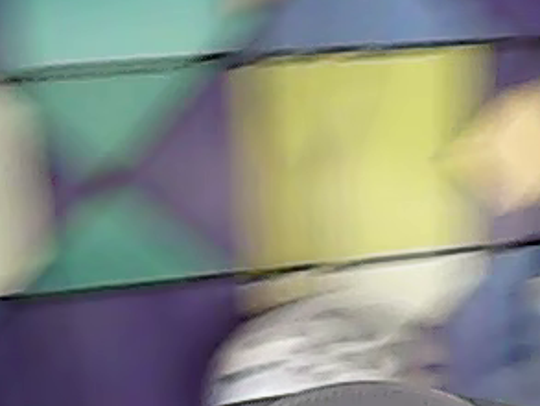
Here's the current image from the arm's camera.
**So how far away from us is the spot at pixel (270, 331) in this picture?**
0.34 m

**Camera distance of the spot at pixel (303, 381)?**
0.34 m

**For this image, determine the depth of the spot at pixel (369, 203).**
0.33 m

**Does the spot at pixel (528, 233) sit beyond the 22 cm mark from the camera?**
yes

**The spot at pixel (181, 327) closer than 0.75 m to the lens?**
yes

